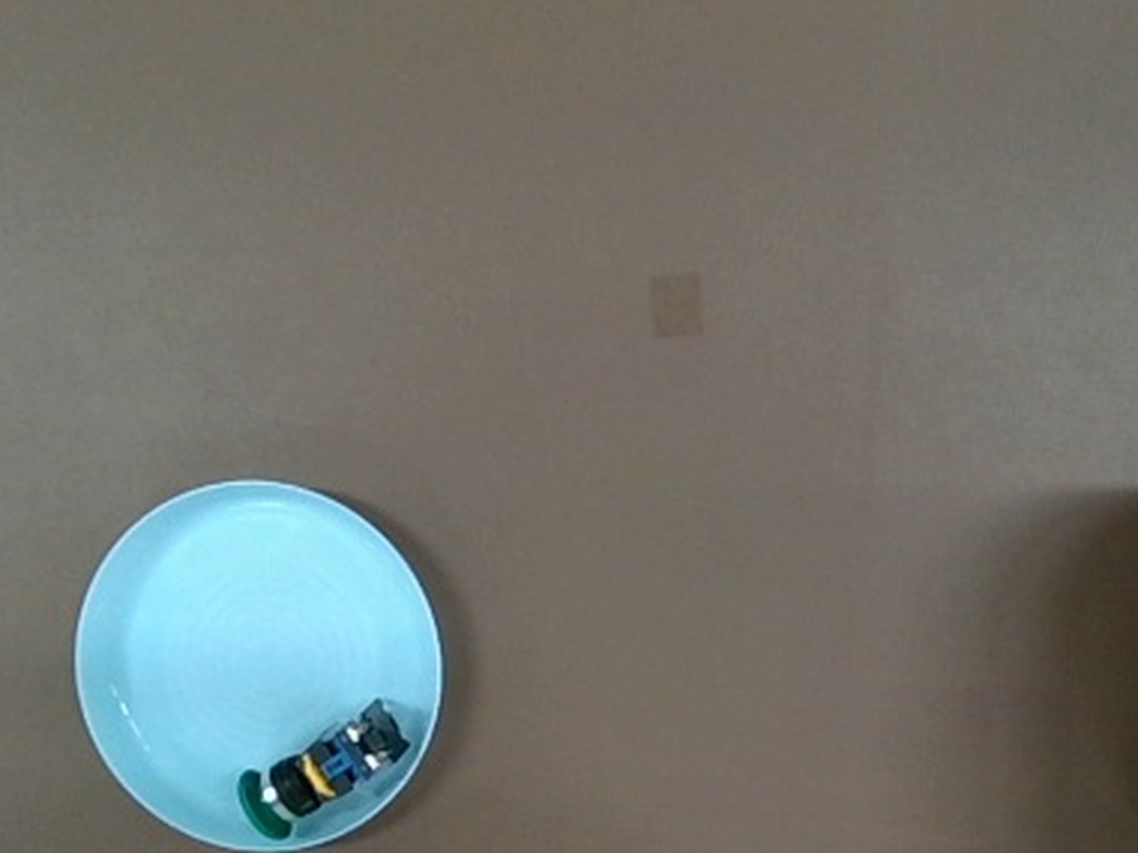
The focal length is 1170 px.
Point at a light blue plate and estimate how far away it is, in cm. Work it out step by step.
Position in the image: (247, 618)
Opposite edges: (259, 483), (259, 851)
Apparent span = 851 − 483 = 368 px
Real span ≈ 18.2 cm
Depth = focal length × real span / apparent span = 1170 × 18.2 / 368 = 57.9 cm
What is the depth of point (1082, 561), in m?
0.554
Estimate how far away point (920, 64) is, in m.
0.539
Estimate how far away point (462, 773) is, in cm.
58.3
